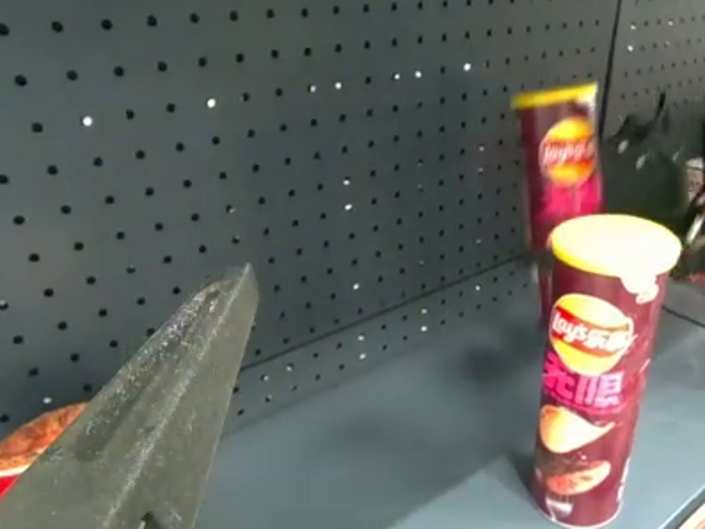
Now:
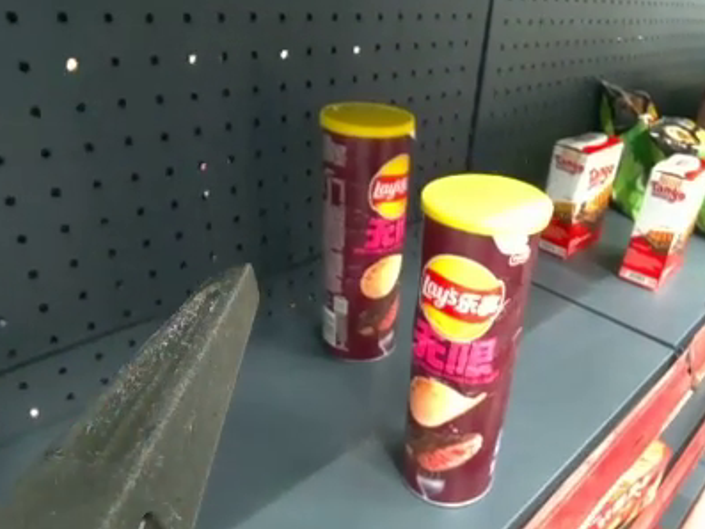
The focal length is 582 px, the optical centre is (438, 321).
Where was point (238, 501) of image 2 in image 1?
[382, 512]
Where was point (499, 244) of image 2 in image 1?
[627, 283]
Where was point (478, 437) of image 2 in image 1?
[606, 465]
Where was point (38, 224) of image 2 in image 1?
[220, 267]
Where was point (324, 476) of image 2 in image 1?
[458, 494]
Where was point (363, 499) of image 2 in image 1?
[494, 518]
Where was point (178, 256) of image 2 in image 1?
[329, 289]
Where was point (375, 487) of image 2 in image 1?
[505, 507]
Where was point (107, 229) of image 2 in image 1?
[272, 269]
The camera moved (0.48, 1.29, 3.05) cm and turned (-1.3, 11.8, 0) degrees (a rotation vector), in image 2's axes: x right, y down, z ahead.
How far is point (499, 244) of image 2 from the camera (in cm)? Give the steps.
In image 1: (627, 283)
Lens distortion: small
With the camera's turn undone = (627, 283) rotated by (1.3, -11.8, 0) degrees = (501, 272)
Disparity in y = 272 − 244 = 28 px
Pixels from centre = 272 − 321 = -49 px
Depth = (focal length × move down − pixels from centre × move ahead) / disparity = (582 × 1.29 − (-49) × 3.05) / 28 = (750.78 − (-149.45)) / 28 = 900.23 / 28 = 32.2 cm
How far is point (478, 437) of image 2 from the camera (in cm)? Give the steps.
In image 1: (606, 465)
Lens distortion: small
With the camera's turn undone = (606, 465) rotated by (1.3, -11.8, 0) degrees = (481, 446)
Disparity in y = 446 − 437 = 9 px, too small to triangulate
Depth ≈ 37.1 cm
